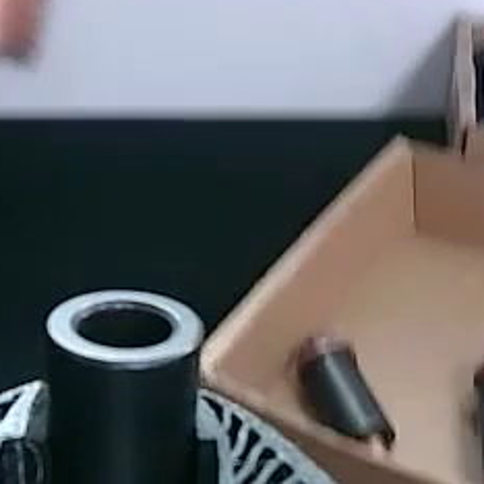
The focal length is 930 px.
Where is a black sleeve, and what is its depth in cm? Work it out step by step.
Location: (125, 460)
Edge pixels: (47, 444), (198, 448)
Span in the image = √((198 − 47)² + (448 − 444)²) = 151 px
Actual span ≈ 2.0 cm
Distance = focal length × actual span ÷ span in the image = 930 × 2.0 ÷ 151 = 12.3 cm
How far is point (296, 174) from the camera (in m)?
0.44
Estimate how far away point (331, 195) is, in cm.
42.3
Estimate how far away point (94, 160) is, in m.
0.47
